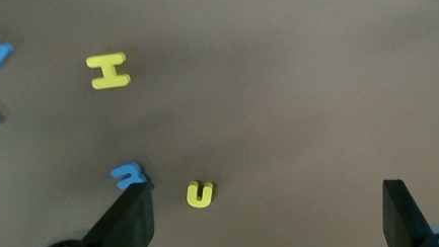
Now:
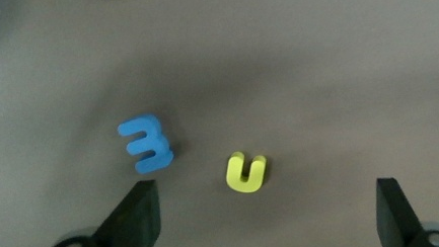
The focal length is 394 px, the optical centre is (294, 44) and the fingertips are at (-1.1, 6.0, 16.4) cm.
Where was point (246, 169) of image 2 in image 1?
[199, 191]
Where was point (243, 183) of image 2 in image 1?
[198, 201]
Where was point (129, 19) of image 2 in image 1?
[114, 102]
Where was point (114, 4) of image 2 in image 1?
[104, 94]
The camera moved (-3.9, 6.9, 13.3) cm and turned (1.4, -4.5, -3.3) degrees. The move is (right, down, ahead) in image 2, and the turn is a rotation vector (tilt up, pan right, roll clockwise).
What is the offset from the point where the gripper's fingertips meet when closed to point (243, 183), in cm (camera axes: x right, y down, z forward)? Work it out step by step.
In image 1: (198, 201)
Lens distortion: small
Corrected for the turn = (198, 201) rotated by (-1.4, 4.5, 3.3) degrees = (220, 205)
Disparity in x = 220 - 243 = -23 px
Pixels from centre = 220 - 294 = -74 px
Depth = (focal length · move right - pixels from centre · move ahead) / disparity = (394 · (-3.9) - (-74) · 13.3) / (-23) = (-1536.6 - (-984.2)) / (-23) = -552.4 / (-23) = 24.0 cm
Right of the camera = (x - centre x) · depth / focal length = (243 - 294) · 24.0 / 394 = -3.1 cm
Down from the camera = (y - centre y) · depth / focal length = (183 - 44) · 24.0 / 394 = 8.5 cm
Offset = (right, down, depth) - fingertips = (-3.1, 8.5, 24.0) - (-1.1, 6.0, 16.4) = (-2.0, 2.5, 7.6) cm
Between the fingers? no
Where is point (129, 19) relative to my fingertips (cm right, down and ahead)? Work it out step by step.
In image 1: (114, 102)
Lens distortion: small
Corrected for the turn = (114, 102) rotated by (-1.4, 4.5, 3.3) degrees = (146, 101)
Disparity in y = 101 - 19 = 82 px
Pixels from centre = 101 - 44 = 57 px
Depth = (focal length · move down - pixels from centre · move ahead) / disparity = (394 · 6.9 - 57 · 13.3) / 82 = (2718.6 - 758.1) / 82 = 1960.5 / 82 = 23.9 cm
Right of the camera = (x - centre x) · depth / focal length = (129 - 294) · 23.9 / 394 = -10.0 cm
Down from the camera = (y - centre y) · depth / focal length = (19 - 44) · 23.9 / 394 = -1.5 cm
Offset = (right, down, depth) - fingertips = (-10.0, -1.5, 23.9) - (-1.1, 6.0, 16.4) = (-8.9, -7.5, 7.5) cm
Between the fingers? no
